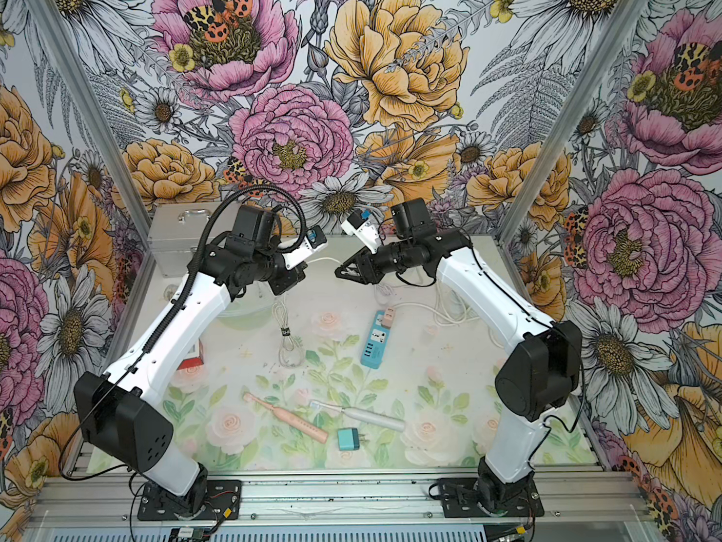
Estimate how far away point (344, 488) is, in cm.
79.3
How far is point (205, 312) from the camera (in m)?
0.51
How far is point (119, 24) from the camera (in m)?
0.80
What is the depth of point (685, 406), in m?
0.67
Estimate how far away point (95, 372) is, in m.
0.96
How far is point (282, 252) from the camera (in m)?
0.68
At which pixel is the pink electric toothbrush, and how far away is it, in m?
(312, 430), 0.826 m
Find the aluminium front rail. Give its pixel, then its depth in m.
(296, 501), 0.770 m
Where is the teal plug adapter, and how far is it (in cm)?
(348, 438), 81.3 cm
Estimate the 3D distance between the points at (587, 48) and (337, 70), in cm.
56.4
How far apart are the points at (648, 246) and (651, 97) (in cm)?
29.2
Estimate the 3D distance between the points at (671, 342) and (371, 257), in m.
0.58
